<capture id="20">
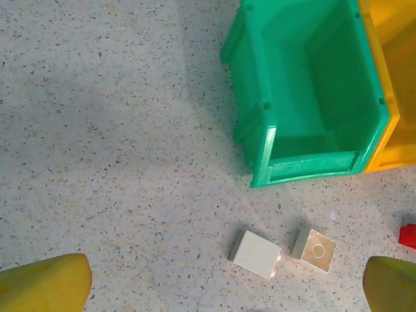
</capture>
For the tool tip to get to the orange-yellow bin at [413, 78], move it 23 cm right, 2 cm up and 28 cm forward.
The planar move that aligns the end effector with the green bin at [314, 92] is 10 cm right and 1 cm up.
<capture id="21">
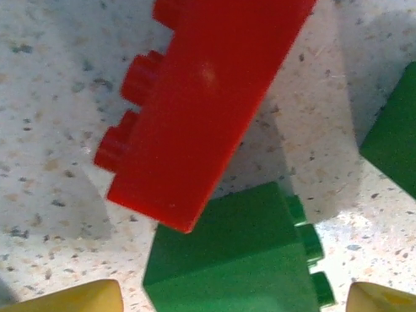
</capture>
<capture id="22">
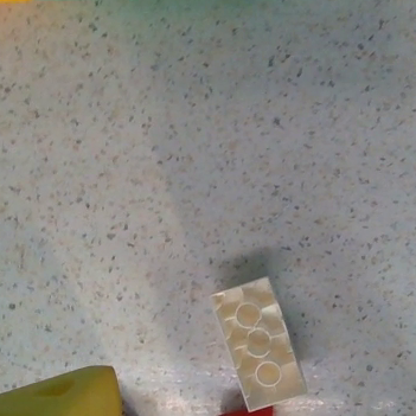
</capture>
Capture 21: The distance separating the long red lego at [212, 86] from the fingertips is 6 cm.
